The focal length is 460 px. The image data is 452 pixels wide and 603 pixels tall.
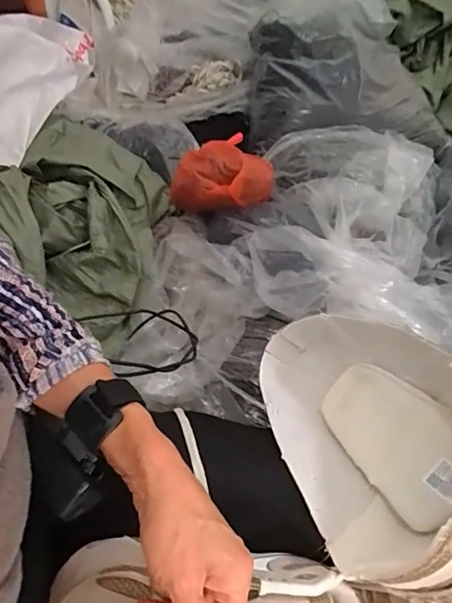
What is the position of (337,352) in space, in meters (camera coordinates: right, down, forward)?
(0.103, 0.048, 0.430)

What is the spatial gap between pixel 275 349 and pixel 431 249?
0.659 m

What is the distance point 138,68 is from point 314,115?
50.9 cm

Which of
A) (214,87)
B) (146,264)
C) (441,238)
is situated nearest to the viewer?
(146,264)

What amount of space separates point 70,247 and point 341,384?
0.552 m

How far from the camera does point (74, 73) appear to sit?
1.014 metres

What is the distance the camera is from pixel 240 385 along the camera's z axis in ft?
2.307

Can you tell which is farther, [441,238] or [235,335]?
[441,238]

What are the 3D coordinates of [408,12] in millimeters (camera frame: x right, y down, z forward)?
(509, -806, 1303)

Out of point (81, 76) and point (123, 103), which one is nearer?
point (81, 76)

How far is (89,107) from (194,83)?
0.984 feet

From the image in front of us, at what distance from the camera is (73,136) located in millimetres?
971

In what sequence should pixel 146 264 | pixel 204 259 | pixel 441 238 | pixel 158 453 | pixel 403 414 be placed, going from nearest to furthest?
pixel 158 453 < pixel 403 414 < pixel 204 259 < pixel 146 264 < pixel 441 238

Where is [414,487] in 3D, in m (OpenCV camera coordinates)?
(0.147, 0.145, 0.366)

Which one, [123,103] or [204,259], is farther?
[123,103]

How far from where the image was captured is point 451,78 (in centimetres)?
146.0

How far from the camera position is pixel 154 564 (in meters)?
0.276

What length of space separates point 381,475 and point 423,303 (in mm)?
335

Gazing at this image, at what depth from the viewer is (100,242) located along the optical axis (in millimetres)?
783

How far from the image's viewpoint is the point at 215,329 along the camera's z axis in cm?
80.7

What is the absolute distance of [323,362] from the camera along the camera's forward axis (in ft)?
1.446

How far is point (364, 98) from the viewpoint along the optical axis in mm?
1138

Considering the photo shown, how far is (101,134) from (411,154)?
0.670 m
